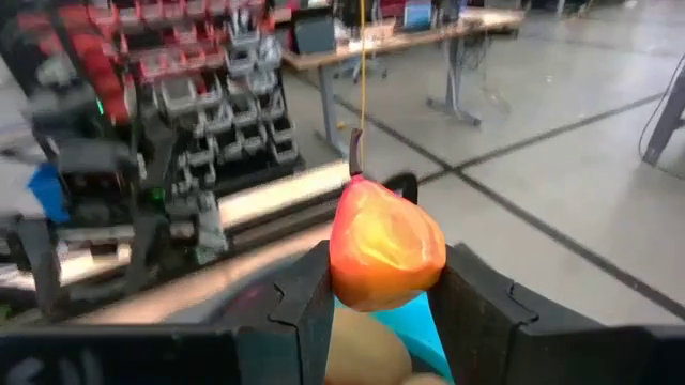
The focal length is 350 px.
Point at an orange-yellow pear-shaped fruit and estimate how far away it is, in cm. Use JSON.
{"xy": [386, 252], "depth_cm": 8.5}
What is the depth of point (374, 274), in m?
0.08
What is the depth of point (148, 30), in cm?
175.8
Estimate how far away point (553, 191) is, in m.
2.04
